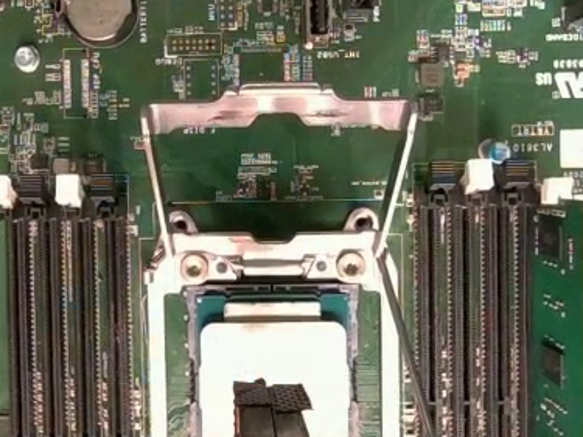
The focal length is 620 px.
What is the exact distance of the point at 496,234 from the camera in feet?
0.619

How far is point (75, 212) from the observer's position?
0.177 metres

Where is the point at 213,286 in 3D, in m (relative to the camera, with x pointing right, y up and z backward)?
(-0.024, -0.020, -0.186)

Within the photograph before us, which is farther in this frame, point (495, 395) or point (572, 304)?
point (495, 395)

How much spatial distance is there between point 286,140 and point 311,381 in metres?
0.071

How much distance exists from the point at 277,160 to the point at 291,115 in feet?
0.047

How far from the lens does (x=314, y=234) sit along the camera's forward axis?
17.9 centimetres

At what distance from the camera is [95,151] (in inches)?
7.24

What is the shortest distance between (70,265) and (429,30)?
0.130 metres

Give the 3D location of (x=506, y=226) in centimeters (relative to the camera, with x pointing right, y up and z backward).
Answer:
(6.3, -0.2, -18.8)

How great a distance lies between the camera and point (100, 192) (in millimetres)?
173

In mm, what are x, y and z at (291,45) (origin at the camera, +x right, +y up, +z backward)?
(0, 53, -184)

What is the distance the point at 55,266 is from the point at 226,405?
0.216 feet

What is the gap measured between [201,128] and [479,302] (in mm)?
98

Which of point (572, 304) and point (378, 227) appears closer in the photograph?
point (572, 304)

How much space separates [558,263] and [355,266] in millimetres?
55

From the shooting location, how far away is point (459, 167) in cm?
18.3

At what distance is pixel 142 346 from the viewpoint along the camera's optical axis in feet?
0.618

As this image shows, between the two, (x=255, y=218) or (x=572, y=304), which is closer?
(x=572, y=304)

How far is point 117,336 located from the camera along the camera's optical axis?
187 millimetres

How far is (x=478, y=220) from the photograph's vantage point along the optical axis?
188 millimetres
